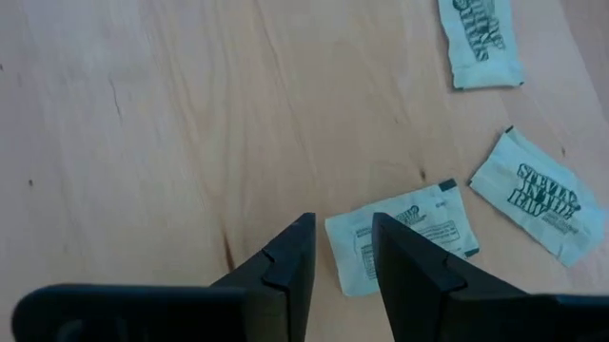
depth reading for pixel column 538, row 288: 13.7 centimeters
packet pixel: column 438, row 215
